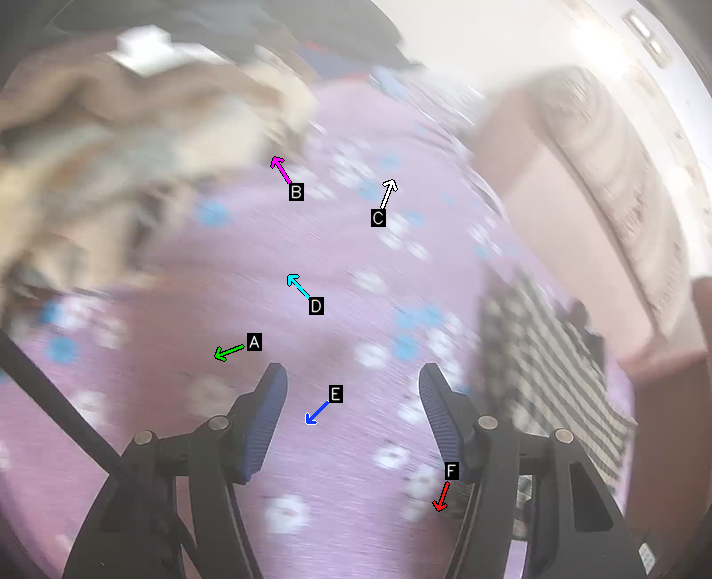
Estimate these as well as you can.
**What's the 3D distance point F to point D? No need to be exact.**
0.20m.

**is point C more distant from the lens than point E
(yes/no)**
Yes.

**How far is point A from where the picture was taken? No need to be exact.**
0.14m.

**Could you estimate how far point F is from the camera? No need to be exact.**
0.15m.

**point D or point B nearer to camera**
Point D.

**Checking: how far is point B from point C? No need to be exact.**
0.13m.

